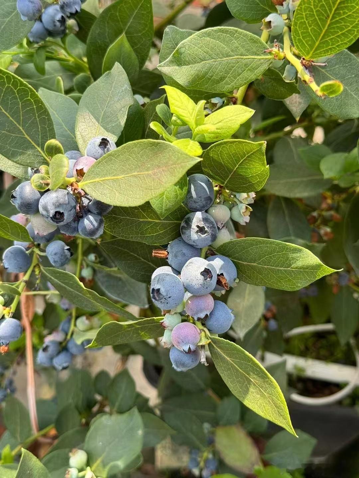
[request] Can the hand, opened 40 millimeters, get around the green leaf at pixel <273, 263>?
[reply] yes
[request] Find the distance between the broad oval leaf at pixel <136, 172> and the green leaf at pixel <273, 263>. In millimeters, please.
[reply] 77 millimeters
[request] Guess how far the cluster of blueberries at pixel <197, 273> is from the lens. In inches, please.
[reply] 11 inches
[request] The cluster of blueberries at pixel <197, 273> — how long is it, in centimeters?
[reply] 9 centimeters
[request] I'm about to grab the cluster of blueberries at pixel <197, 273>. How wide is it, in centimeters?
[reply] 4 centimeters
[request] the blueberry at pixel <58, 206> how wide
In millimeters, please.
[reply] 16 millimeters
